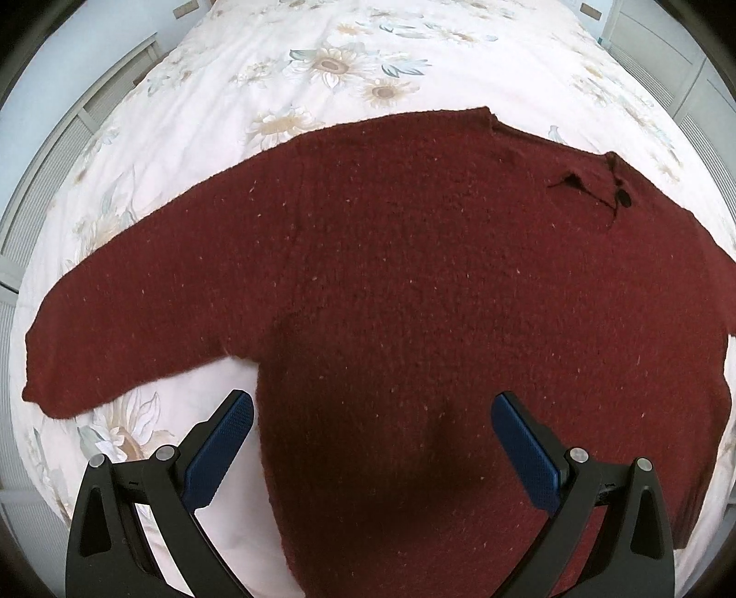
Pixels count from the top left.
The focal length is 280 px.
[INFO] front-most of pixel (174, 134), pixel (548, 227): Pixel (548, 227)
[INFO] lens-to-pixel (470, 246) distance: 17 cm
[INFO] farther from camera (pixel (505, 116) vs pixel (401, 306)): Pixel (505, 116)
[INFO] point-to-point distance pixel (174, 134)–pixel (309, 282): 29 cm
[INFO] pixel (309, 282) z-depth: 16 cm
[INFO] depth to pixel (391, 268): 16 cm
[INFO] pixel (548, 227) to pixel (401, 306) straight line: 12 cm
